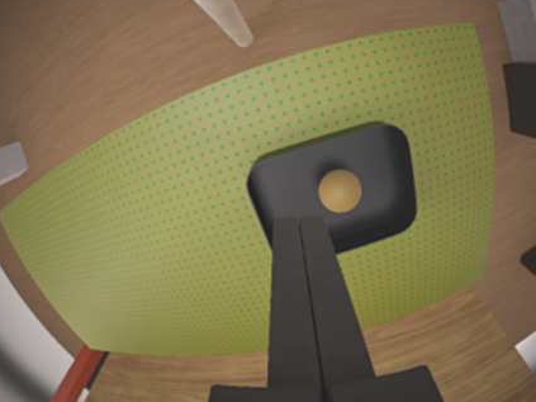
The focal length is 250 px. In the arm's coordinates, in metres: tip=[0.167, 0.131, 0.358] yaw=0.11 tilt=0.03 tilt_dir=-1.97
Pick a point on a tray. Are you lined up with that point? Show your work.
Tray: pixel (355, 154)
Spot straight below the gripper: (287, 135)
Offset right in the picture ≈ 0.110 m
Offset up in the picture ≈ -0.030 m
Picture right, in the arm's axes = (cos(yaw), sin(yaw)) = (cos(0.11), sin(0.11)) = (0.994, 0.110)
Picture up, in the arm's axes = (-sin(yaw), cos(yaw)) = (-0.110, 0.994)
Move = offset right × picture right + offset up × picture up = 0.110 × (0.994, 0.110) + (-0.030) × (-0.110, 0.994) = (0.113, -0.018) m
Goal = tip + move = (0.167, 0.131) + (0.113, -0.018) = (0.280, 0.113) m
Length of the move = √(0.113² + (-0.018)²) = 0.114 m
Lined up (within 0.02 m)? 0.114 ≥ 0.02, so no
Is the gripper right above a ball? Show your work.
Ball: pixel (340, 190)
Spot straight below the gripper: (287, 135)
Offset right in the picture ≈ 0.073 m
Offset up in the picture ≈ -0.069 m
Picture right, in the arm's axes = (cos(yaw), sin(yaw)) = (cos(0.11), sin(0.11)) = (0.994, 0.110)
Picture up, in the arm's axes = (-sin(yaw), cos(yaw)) = (-0.110, 0.994)
Move = offset right × picture right + offset up × picture up = 0.073 × (0.994, 0.110) + (-0.069) × (-0.110, 0.994) = (0.080, -0.061) m
Goal = tip + move = (0.167, 0.131) + (0.080, -0.061) = (0.247, 0.070) m
Length of the move = √(0.080² + (-0.061)²) = 0.101 m
Lined up (within 0.02 m)? 0.101 ≥ 0.02, so no
